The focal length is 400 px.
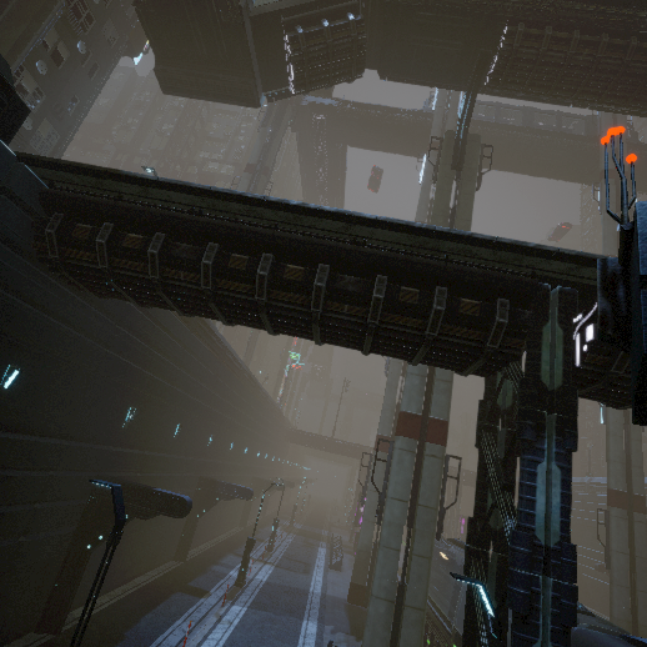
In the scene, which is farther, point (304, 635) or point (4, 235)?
point (304, 635)

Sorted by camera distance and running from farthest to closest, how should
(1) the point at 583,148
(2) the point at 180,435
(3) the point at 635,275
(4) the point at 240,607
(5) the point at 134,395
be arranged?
(1) the point at 583,148, (2) the point at 180,435, (4) the point at 240,607, (5) the point at 134,395, (3) the point at 635,275

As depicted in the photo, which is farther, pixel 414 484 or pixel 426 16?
pixel 426 16

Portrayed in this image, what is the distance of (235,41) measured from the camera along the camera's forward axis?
20.6 meters

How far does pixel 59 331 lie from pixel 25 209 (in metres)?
3.53

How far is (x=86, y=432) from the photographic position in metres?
14.1

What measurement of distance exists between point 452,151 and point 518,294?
17.5 m

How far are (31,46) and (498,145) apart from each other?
127ft

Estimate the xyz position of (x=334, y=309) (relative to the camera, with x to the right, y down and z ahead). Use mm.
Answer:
(247, -336, 9199)

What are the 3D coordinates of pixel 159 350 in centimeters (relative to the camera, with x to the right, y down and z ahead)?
(-723, 117, 1763)

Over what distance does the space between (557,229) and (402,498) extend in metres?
57.0

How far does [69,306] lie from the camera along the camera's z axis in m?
11.7

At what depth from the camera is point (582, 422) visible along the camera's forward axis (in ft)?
241

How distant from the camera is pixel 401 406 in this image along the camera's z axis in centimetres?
1820

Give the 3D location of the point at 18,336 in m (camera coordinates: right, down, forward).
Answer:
(-7.84, 0.33, 10.30)

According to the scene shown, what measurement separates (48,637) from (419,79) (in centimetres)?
3033

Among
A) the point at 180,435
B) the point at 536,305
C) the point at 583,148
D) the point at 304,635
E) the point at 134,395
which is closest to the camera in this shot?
the point at 536,305

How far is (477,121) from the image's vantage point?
39.3 meters

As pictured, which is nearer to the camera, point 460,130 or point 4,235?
point 4,235

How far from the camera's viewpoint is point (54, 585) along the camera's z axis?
538 inches

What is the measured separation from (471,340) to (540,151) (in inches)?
1579

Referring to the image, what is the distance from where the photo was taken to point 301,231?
936 centimetres

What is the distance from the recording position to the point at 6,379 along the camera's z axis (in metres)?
10.3
